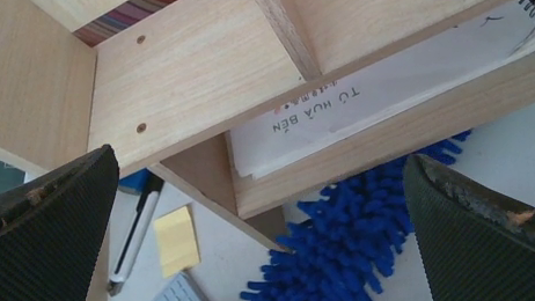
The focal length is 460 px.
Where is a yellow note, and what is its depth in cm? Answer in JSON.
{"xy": [177, 248], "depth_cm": 56.1}
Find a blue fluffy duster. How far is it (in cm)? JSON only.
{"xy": [310, 296], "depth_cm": 33.1}
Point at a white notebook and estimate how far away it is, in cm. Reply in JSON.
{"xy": [522, 27], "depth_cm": 35.8}
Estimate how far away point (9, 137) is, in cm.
29.1
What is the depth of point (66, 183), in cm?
11.2
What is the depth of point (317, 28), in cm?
30.5
